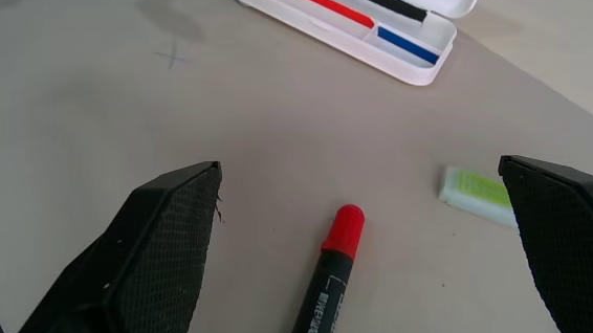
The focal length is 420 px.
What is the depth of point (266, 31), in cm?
35.0
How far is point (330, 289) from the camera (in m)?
0.205
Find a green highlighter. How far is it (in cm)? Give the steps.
Position in the image: (468, 191)
Opposite edges: (476, 214), (488, 178)
Size in the image = √((488 − 476)² + (214 − 178)²) = 38 px
True size ≈ 2.6 cm
Distance from the camera = focal length × true size / size in the image = 420 × 2.6 / 38 = 28.7 cm
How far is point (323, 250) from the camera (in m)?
0.223
